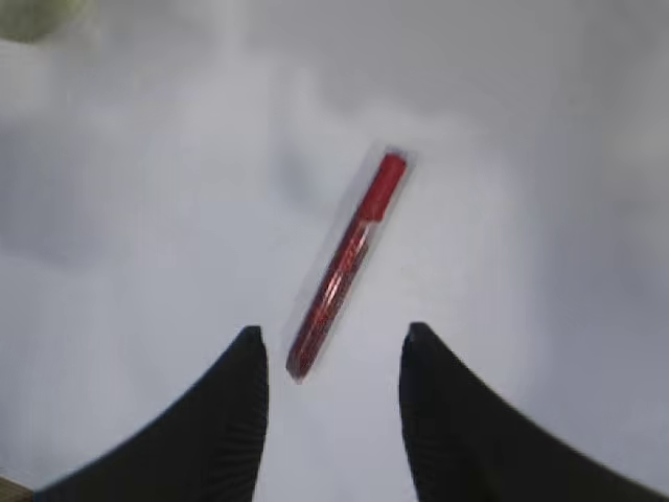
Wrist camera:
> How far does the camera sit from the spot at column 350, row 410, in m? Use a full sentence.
Along the camera's viewing axis, the spot at column 350, row 410 is 0.281 m out.
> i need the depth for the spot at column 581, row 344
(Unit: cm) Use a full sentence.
Seen from the camera, the spot at column 581, row 344 lies at a depth of 25.6 cm.
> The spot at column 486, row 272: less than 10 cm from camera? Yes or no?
No
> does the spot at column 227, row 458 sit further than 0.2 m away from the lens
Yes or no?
No
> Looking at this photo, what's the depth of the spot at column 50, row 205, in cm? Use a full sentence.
Measured from the camera, the spot at column 50, row 205 is 28.2 cm away.
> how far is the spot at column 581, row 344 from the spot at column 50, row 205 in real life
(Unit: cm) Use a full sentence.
The spot at column 581, row 344 lies at a distance from the spot at column 50, row 205 of about 28.7 cm.
